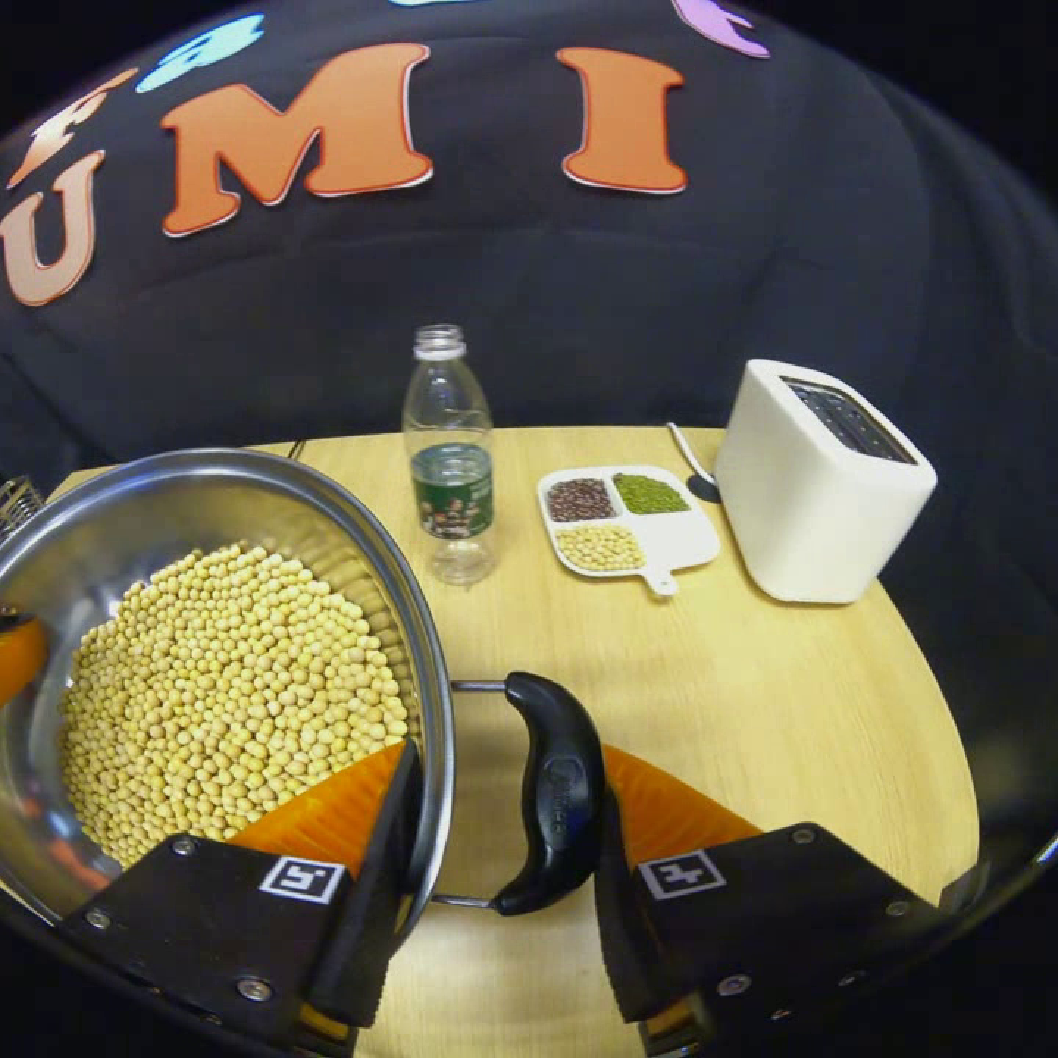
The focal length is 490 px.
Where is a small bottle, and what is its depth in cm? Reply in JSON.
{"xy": [445, 406], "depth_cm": 28.7}
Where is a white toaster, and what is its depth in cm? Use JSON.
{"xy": [825, 475], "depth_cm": 26.3}
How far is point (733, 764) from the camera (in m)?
0.263
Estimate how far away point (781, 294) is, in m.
0.453
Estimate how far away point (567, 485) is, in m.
0.492
